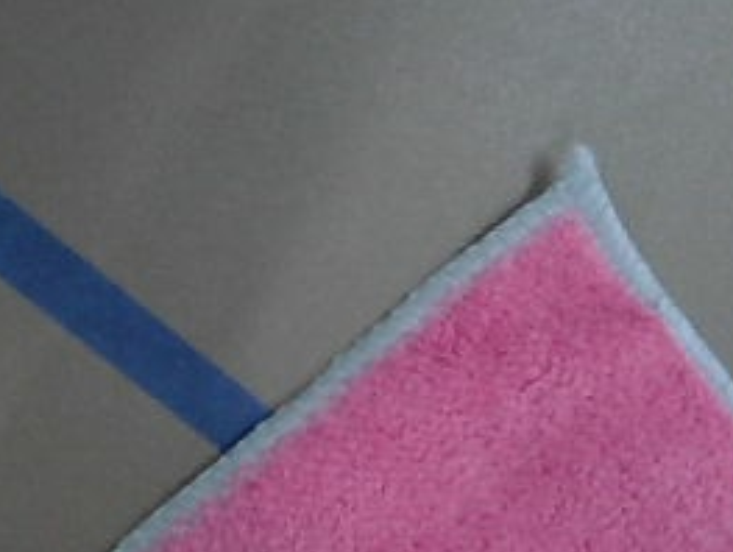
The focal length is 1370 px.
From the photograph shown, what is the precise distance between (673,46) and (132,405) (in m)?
0.118

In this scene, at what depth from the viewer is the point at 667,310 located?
0.252 metres

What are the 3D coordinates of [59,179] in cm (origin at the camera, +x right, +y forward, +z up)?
(-4.8, 21.5, 1.5)

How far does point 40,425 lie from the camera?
217mm

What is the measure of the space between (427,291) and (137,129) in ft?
0.185

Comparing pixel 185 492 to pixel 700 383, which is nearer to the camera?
pixel 185 492

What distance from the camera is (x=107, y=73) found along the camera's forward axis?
0.216 metres

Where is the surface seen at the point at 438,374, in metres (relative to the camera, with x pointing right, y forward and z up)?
(0.013, 0.237, -0.017)

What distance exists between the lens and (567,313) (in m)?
0.245

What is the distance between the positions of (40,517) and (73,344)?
28mm

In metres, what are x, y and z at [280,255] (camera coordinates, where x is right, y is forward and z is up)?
(-0.014, 0.229, 0.003)

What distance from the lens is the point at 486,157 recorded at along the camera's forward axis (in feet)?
0.790

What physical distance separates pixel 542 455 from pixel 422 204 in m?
0.050

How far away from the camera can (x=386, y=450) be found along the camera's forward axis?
0.768 ft

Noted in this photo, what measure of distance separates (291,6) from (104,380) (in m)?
0.068

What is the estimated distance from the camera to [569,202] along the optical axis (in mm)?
244

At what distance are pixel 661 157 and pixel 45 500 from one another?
126 millimetres

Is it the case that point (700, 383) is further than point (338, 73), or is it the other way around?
point (700, 383)

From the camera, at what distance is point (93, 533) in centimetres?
22.2

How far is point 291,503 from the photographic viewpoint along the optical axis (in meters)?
0.229

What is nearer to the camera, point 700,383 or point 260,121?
point 260,121
